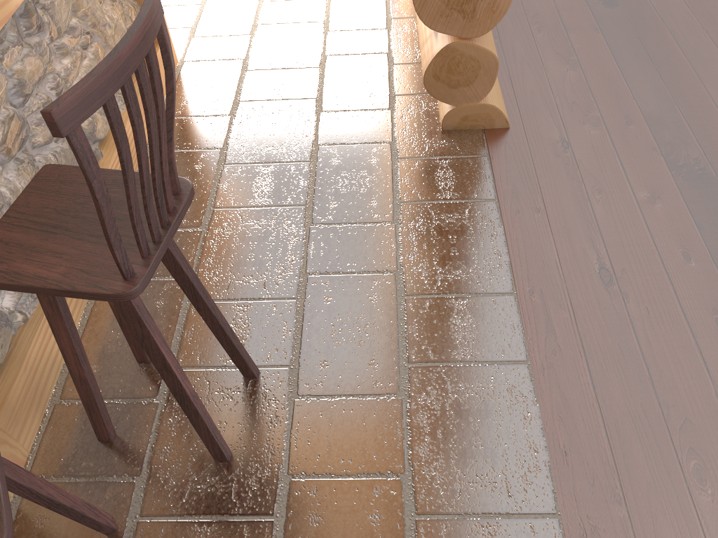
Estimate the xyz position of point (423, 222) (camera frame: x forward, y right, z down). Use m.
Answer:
(2.60, 0.27, -0.20)

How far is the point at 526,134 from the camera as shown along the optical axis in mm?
2957

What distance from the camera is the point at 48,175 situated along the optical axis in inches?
61.9

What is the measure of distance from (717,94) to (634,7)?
3.09 feet

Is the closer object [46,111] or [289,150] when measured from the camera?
[46,111]

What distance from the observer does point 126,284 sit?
1.32 meters

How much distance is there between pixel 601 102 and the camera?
309cm

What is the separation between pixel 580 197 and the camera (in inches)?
104

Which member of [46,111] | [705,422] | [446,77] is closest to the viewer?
[46,111]

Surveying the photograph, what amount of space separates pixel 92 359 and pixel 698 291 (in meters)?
2.22

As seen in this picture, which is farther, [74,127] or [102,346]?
[102,346]

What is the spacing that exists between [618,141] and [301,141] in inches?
58.6

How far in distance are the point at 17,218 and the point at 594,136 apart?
245 cm

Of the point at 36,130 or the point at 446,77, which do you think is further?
the point at 446,77

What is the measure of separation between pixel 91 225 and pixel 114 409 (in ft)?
2.92

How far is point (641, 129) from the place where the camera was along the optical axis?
2.93 metres

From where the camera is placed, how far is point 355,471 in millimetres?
1906

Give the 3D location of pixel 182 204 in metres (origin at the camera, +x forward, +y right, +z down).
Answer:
(1.48, -0.42, -0.15)

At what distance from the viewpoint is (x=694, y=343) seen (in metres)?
2.14

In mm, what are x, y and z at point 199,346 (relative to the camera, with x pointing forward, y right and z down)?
(2245, -576, 280)

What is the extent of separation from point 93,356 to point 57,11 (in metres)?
1.29

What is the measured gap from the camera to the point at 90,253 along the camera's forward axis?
4.54 ft

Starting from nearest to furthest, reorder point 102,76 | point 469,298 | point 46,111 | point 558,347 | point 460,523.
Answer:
point 46,111 < point 102,76 < point 460,523 < point 558,347 < point 469,298
